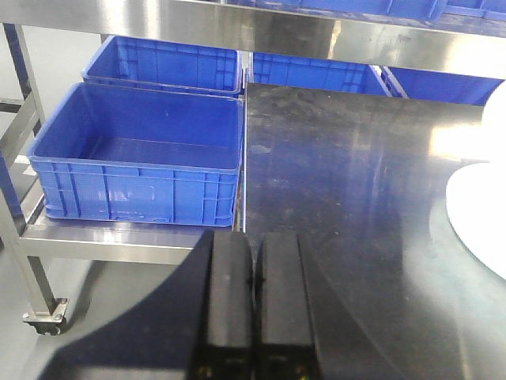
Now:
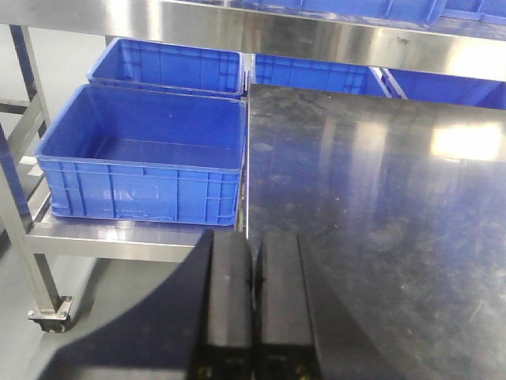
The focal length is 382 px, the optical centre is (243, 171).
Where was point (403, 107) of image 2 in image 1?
[404, 106]
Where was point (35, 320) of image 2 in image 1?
[30, 322]
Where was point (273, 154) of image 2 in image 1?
[272, 157]
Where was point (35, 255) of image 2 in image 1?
[28, 257]
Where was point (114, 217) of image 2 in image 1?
[109, 218]
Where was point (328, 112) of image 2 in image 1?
[327, 111]
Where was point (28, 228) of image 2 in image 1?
[21, 230]
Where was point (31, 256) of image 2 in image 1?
[24, 258]
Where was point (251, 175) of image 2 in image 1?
[249, 179]
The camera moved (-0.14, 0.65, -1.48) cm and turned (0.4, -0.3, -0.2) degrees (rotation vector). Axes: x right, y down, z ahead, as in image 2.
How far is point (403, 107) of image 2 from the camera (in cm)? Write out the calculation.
In image 1: (404, 106)
Lens distortion: small
Corrected for the turn = (404, 106) rotated by (-0.4, 0.3, 0.2) degrees = (406, 109)
Parallax in x = 406 - 403 = 3 px, too small to triangulate
Estimated depth: about 55.8 cm
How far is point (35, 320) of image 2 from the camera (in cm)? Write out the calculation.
In image 1: (30, 322)
Lens distortion: small
Corrected for the turn = (30, 322) rotated by (-0.4, 0.3, 0.2) degrees = (31, 324)
Parallax in x = 31 - 35 = -4 px, too small to triangulate
Estimated depth: about 104.6 cm
